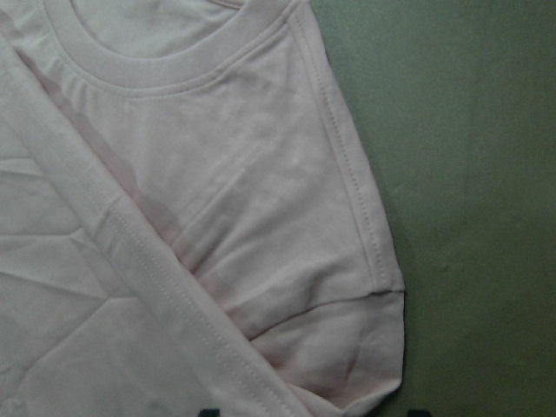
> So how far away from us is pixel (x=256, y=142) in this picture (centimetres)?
18.1
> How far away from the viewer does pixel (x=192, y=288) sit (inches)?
6.9
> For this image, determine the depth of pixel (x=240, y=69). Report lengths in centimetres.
18.8
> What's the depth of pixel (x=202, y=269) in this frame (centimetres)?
18.1
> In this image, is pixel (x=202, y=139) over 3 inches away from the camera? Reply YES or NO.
YES.
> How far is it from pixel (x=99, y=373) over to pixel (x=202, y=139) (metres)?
0.121
